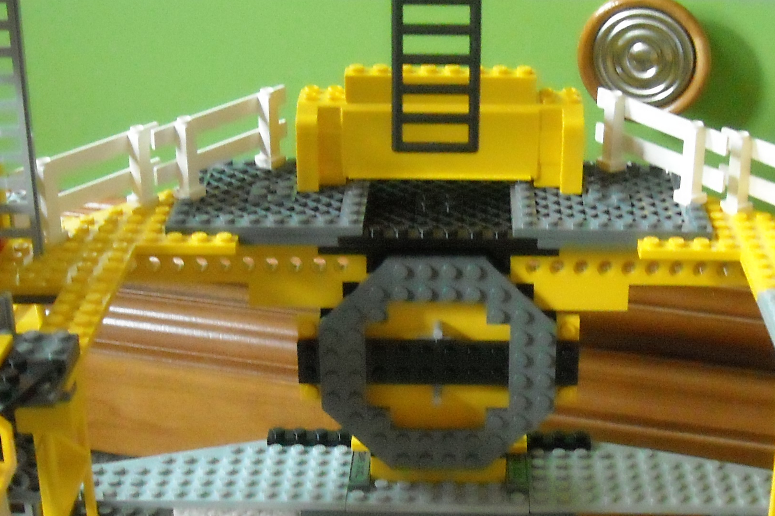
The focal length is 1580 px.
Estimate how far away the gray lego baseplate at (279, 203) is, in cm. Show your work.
Opposite edges: (176, 202), (365, 212)
Physical span: about 6.5 cm
Span in pixels = sqrt((365 - 176)^2 + (212 - 202)^2) = 189 px
Distance from the camera = focal length * physical span / span in pixels = 1580 * 6.5 / 189 = 54.3 cm
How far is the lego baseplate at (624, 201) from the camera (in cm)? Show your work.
Opposite edges: (511, 217), (706, 211)
Physical span: about 6.6 cm
Span in pixels = sqrt((706 - 511)^2 + (217 - 211)^2) = 195 px
Distance from the camera = focal length * physical span / span in pixels = 1580 * 6.6 / 195 = 53.5 cm
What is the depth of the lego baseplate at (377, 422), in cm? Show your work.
Opposite edges: (318, 361), (557, 361)
Physical span: about 8.0 cm
Span in pixels = 557 - 318 = 239 px
Distance from the camera = focal length * physical span / span in pixels = 1580 * 8.0 / 239 = 52.9 cm
